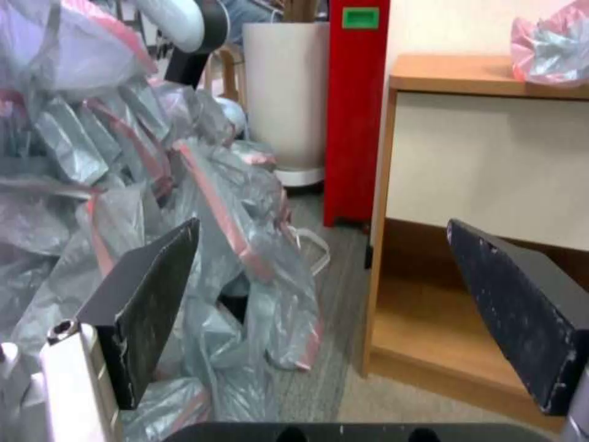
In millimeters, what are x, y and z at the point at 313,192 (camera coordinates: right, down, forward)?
(77, -86, 1237)

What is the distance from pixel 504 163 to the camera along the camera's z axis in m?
0.395

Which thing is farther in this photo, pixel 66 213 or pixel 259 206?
pixel 259 206

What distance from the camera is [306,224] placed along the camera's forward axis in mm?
1055

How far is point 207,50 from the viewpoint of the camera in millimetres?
1210

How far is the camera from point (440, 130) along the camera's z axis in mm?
407

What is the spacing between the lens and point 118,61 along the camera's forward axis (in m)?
0.618

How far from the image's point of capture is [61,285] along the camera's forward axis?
450 mm

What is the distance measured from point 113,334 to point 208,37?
1.272m

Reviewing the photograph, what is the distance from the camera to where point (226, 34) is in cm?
126.0

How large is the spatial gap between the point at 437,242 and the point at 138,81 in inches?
32.59

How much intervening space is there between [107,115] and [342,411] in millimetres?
647

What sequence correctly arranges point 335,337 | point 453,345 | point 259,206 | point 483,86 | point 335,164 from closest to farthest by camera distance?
point 483,86 < point 453,345 < point 335,337 < point 259,206 < point 335,164

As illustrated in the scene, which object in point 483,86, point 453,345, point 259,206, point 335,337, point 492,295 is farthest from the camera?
point 259,206

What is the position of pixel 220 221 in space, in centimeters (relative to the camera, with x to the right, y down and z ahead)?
(-14.2, 0.1, 58.2)

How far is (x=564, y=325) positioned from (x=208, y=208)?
58.3 cm

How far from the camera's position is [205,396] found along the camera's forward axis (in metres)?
0.463

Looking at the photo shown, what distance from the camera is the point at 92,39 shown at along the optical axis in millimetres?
570

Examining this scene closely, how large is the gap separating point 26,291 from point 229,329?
13.24 inches

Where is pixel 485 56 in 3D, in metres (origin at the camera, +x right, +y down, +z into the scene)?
(0.394, -0.254, 0.617)

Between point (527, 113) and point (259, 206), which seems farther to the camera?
point (259, 206)

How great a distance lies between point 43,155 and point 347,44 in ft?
2.423

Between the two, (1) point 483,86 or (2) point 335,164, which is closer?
(1) point 483,86
